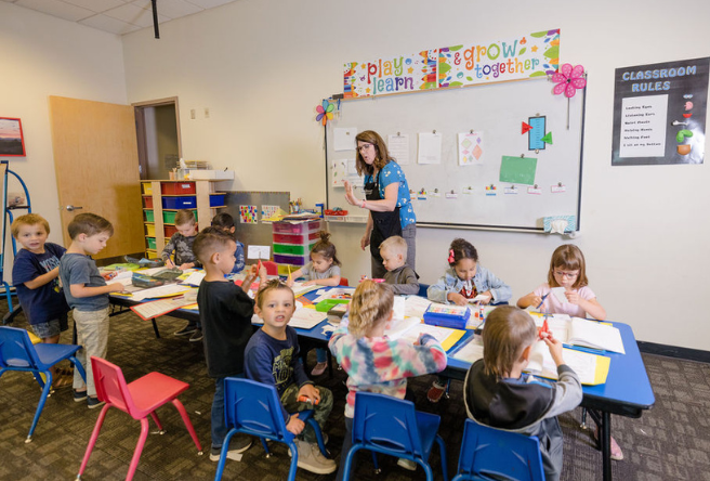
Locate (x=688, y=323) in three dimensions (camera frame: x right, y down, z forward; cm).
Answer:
(235, 58, 299)

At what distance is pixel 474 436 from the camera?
1.25 metres

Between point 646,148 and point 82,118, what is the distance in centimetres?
574

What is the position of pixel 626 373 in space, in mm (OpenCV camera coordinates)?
(912, 446, 1434)

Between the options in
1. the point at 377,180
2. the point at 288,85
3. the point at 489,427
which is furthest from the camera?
the point at 288,85

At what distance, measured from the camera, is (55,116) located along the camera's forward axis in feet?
15.9

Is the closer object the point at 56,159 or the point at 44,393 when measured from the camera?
the point at 44,393

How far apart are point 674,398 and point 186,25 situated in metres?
5.70

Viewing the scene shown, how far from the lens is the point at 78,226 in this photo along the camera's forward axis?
7.50 feet

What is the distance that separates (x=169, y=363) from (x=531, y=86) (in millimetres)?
3361

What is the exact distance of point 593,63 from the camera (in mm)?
3014

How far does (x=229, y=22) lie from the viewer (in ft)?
15.2

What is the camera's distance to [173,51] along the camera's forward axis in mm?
5125

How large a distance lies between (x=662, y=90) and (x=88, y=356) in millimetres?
4002

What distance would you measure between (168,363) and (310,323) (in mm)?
1647

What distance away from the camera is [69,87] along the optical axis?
5.12 meters

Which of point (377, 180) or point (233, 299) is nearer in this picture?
point (233, 299)

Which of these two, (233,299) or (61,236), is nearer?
(233,299)

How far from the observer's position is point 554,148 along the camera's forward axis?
320 centimetres

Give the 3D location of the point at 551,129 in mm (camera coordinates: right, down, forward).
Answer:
(1470, -830, 3188)

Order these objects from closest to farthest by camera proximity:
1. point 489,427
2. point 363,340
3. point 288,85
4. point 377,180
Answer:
1. point 489,427
2. point 363,340
3. point 377,180
4. point 288,85

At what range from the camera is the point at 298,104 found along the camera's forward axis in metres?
4.33

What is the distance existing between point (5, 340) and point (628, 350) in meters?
2.80
